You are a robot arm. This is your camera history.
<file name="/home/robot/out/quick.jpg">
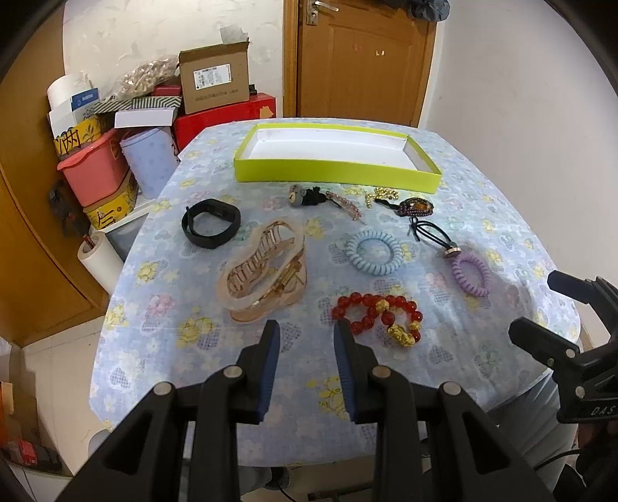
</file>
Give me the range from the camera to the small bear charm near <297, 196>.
24.8 cm
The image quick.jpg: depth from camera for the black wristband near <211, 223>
23.9 cm
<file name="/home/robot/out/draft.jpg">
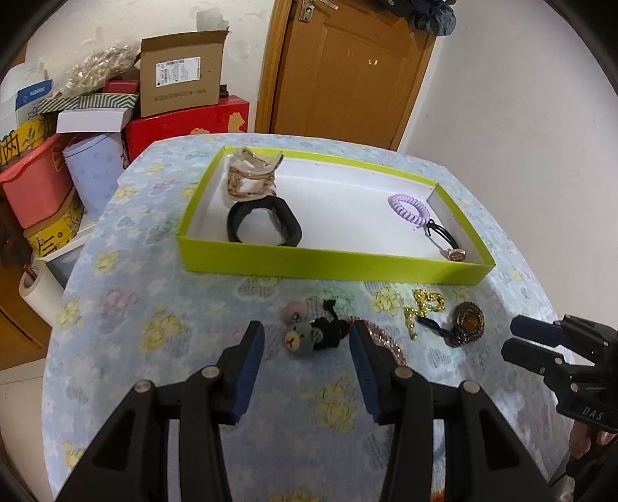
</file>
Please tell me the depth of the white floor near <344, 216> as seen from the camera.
22.8 cm
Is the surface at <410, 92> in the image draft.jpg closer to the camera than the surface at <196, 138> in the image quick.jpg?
no
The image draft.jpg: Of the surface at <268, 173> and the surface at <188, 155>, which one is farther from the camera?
the surface at <188, 155>
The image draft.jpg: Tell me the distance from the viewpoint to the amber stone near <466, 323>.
16.2 cm
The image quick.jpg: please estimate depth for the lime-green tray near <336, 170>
27.6 cm
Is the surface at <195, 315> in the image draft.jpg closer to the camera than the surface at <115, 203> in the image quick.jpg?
yes
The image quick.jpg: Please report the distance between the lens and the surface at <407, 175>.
27.3 cm
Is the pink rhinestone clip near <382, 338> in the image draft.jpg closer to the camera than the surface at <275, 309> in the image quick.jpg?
yes
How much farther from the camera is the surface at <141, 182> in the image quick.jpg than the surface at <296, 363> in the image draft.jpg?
53.7 cm
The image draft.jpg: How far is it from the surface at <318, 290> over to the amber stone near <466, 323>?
12.9 cm
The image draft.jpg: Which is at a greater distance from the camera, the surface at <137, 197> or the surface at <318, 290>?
the surface at <137, 197>
